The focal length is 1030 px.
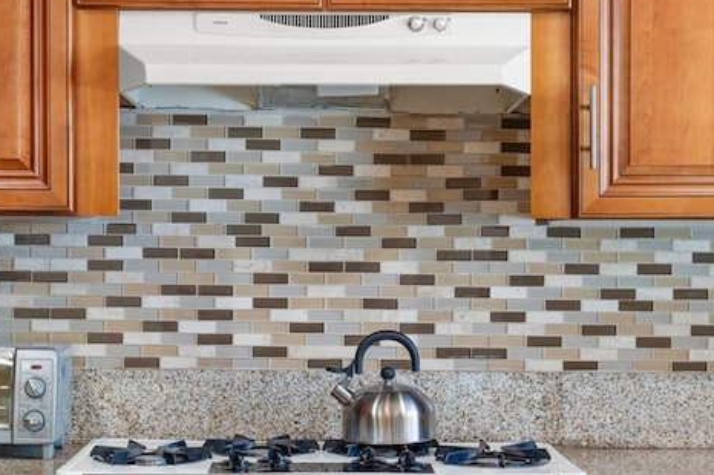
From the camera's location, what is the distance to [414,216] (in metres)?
2.33

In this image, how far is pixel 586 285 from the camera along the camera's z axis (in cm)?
233

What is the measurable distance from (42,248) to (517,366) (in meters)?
1.10

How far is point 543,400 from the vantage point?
230 cm

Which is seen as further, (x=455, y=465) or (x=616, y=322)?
(x=616, y=322)

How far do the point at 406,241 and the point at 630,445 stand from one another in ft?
2.18

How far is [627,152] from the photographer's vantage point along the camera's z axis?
2017 millimetres

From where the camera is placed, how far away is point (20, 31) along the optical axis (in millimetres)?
2005

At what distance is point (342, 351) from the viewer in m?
2.31

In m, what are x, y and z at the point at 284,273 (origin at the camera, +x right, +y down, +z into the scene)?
(-0.16, 0.08, 2.32)

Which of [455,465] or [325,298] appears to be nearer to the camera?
[455,465]

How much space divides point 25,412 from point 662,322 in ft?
4.55

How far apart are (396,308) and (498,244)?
27cm

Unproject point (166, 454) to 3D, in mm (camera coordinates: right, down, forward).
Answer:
(-364, 414, 1958)

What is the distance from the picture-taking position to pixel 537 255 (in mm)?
2332

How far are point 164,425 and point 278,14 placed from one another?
3.06 feet

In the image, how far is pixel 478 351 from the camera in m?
2.32

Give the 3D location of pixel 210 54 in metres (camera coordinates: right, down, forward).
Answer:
(-0.28, -0.35, 1.97)

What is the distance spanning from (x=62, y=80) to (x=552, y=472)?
1.19m

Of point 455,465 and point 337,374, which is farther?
point 337,374

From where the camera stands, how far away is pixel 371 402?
78.7 inches
